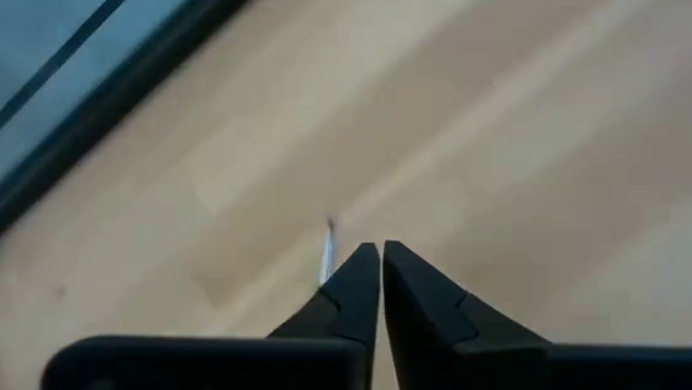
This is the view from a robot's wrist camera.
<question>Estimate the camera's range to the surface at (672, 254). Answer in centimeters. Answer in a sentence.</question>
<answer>Measured from the camera, the surface at (672, 254) is 16.9 centimeters away.</answer>
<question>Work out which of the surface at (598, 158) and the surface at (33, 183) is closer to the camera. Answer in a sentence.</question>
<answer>When the surface at (598, 158) and the surface at (33, 183) are compared by distance to the camera, the closer is the surface at (598, 158).</answer>
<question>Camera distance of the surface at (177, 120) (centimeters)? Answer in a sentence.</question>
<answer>The surface at (177, 120) appears at a camera distance of 25.5 centimeters.</answer>
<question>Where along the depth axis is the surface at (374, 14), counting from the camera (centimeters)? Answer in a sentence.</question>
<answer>Seen from the camera, the surface at (374, 14) lies at a depth of 22.7 centimeters.</answer>
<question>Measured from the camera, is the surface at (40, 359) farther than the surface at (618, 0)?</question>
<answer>yes</answer>
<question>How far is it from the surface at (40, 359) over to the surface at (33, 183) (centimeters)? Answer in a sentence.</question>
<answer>The surface at (40, 359) and the surface at (33, 183) are 12.2 centimeters apart.</answer>
